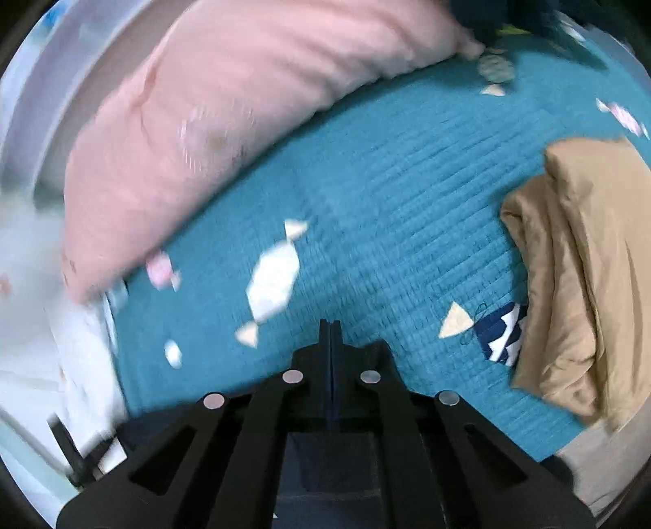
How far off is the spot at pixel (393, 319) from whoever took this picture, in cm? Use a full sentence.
The distance between the lens and the spot at pixel (393, 319) is 22.8 centimeters.
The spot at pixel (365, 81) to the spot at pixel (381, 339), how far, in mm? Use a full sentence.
The distance separating the spot at pixel (365, 81) and the spot at pixel (381, 339) is roughly 336 millimeters.
